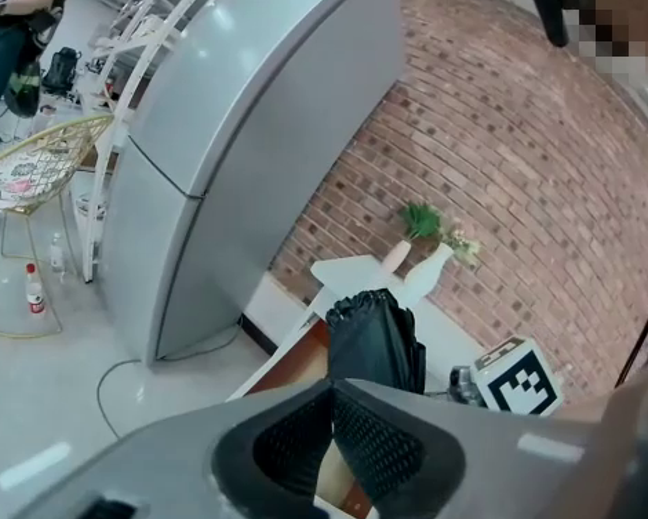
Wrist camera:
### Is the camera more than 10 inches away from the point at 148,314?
yes

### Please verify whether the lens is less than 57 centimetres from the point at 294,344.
yes

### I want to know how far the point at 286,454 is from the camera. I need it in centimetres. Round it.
6 centimetres

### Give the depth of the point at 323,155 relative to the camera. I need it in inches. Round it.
29 inches

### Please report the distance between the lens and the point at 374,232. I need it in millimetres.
874 millimetres

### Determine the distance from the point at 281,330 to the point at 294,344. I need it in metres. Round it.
0.70 metres

